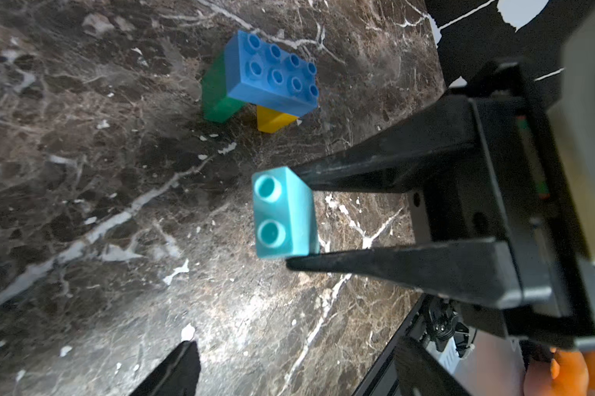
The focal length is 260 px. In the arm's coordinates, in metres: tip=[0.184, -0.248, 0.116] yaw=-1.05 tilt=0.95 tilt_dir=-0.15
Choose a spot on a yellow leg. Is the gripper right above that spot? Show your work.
Yellow leg: pixel (270, 119)
Spot straight below the gripper: (191, 312)
Offset right in the image ≈ 0.045 m
Offset up in the image ≈ 0.136 m
Image right, in the arm's axes = (cos(yaw), sin(yaw)) = (cos(-1.05), sin(-1.05)) = (0.498, -0.867)
Image up, in the arm's axes = (-sin(yaw), cos(yaw)) = (0.867, 0.498)
Move = offset right × image right + offset up × image up = 0.045 × (0.498, -0.867) + 0.136 × (0.867, 0.498) = (0.140, 0.029) m
Goal = tip + move = (0.184, -0.248) + (0.140, 0.029) = (0.324, -0.219) m
Distance to move = √(0.140² + 0.029²) = 0.143 m
Lined up (within 0.02 m)? 0.143 ≥ 0.02, so no
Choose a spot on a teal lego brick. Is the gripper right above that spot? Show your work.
Teal lego brick: pixel (221, 106)
Spot straight below the gripper: (191, 312)
Offset right in the image ≈ 0.001 m
Offset up in the image ≈ 0.128 m
Image right, in the arm's axes = (cos(yaw), sin(yaw)) = (cos(-1.05), sin(-1.05)) = (0.498, -0.867)
Image up, in the arm's axes = (-sin(yaw), cos(yaw)) = (0.867, 0.498)
Move = offset right × image right + offset up × image up = 0.001 × (0.498, -0.867) + 0.128 × (0.867, 0.498) = (0.111, 0.063) m
Goal = tip + move = (0.184, -0.248) + (0.111, 0.063) = (0.295, -0.185) m
Distance to move = √(0.111² + 0.063²) = 0.128 m
Lined up (within 0.02 m)? 0.128 ≥ 0.02, so no
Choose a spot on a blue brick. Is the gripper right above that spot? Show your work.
Blue brick: pixel (270, 79)
Spot straight below the gripper: (191, 312)
Offset right in the image ≈ 0.016 m
Offset up in the image ≈ 0.134 m
Image right, in the arm's axes = (cos(yaw), sin(yaw)) = (cos(-1.05), sin(-1.05)) = (0.498, -0.867)
Image up, in the arm's axes = (-sin(yaw), cos(yaw)) = (0.867, 0.498)
Move = offset right × image right + offset up × image up = 0.016 × (0.498, -0.867) + 0.134 × (0.867, 0.498) = (0.124, 0.053) m
Goal = tip + move = (0.184, -0.248) + (0.124, 0.053) = (0.308, -0.195) m
Distance to move = √(0.124² + 0.053²) = 0.135 m
Lined up (within 0.02 m)? 0.135 ≥ 0.02, so no
